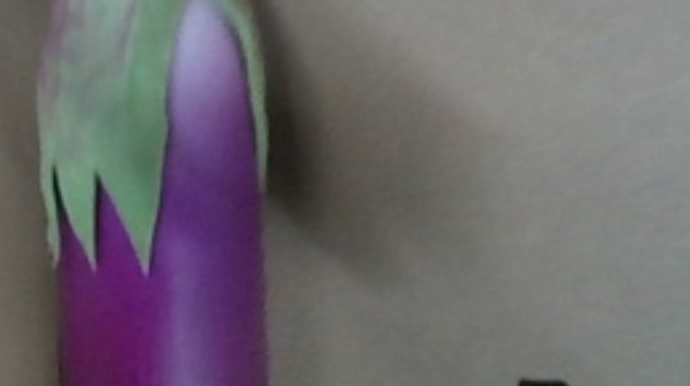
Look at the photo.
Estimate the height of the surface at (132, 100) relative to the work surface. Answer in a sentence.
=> Its height is 0.035 meters.
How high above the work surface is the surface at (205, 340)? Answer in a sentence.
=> Its height is 0.035 meters.
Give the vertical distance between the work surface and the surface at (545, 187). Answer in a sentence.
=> Its height is 0.000 meters.
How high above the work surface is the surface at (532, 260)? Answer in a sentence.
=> Its height is 0.000 meters.
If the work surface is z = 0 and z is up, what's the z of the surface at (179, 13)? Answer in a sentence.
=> It's 0.031 meters up.
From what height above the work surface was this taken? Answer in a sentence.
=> It's 0.185 meters up.
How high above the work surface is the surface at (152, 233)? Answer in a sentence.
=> Its height is 0.037 meters.
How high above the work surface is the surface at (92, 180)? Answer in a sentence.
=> It's 0.035 meters up.
